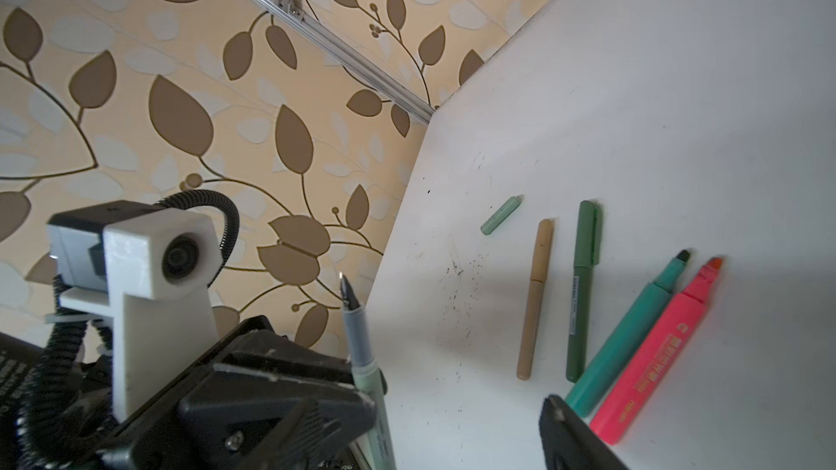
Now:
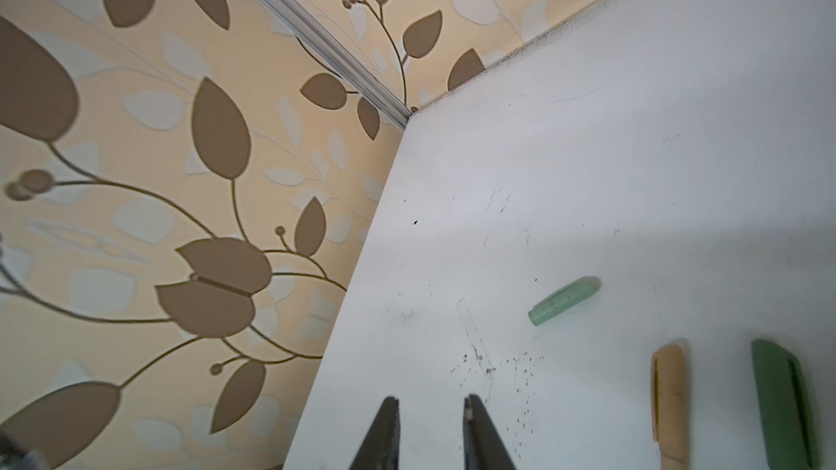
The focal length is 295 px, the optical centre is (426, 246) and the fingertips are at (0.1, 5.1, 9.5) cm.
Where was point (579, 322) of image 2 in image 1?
[510, 226]
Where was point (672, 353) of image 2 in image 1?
[544, 225]
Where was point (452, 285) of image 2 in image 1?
[445, 227]
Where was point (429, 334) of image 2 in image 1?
[430, 263]
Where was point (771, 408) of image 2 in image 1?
[578, 235]
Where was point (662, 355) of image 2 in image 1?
[540, 228]
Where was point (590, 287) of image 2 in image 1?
[515, 201]
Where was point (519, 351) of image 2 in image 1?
[476, 255]
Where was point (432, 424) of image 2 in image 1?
[426, 316]
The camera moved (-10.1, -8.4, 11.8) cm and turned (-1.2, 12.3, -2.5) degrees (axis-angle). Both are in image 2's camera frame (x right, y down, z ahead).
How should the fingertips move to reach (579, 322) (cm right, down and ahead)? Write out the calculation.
In image 1: (510, 226)
Lens distortion: small
Without the rotation = (510, 226) rotated by (1.2, -12.3, 2.5) degrees = (446, 223)
Parallax in x = 446 - 579 = -133 px
Pixels from centre = 446 - 426 = 20 px
Depth = (focal length * move right - pixels from centre * move ahead) / parallax = (295 * (-10.1) - 20 * 11.8) / (-133) = (-2979.5 - 236) / (-133) = -3215.5 / (-133) = 24.2 cm
Right of the camera ~ 12.6 cm
Down from the camera ~ 5.8 cm
Offset = (right, down, depth) - fingertips = (12.6, 5.8, 24.2) - (0.1, 5.1, 9.5) = (12.5, 0.7, 14.7) cm
If I closed now, would that point be between the fingertips? no
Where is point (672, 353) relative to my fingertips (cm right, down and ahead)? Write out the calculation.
In image 1: (544, 225)
Lens distortion: small
Without the rotation = (544, 225) rotated by (1.2, -12.3, 2.5) degrees = (476, 224)
Parallax in x = 476 - 672 = -196 px
Pixels from centre = 476 - 426 = 50 px
Depth = (focal length * move right - pixels from centre * move ahead) / parallax = (295 * (-10.1) - 50 * 11.8) / (-196) = (-2979.5 - 590) / (-196) = -3569.5 / (-196) = 18.2 cm
Right of the camera ~ 15.2 cm
Down from the camera ~ 6.2 cm
Offset = (right, down, depth) - fingertips = (15.2, 6.2, 18.2) - (0.1, 5.1, 9.5) = (15.1, 1.1, 8.7) cm
If I closed now, would that point be between the fingertips? no
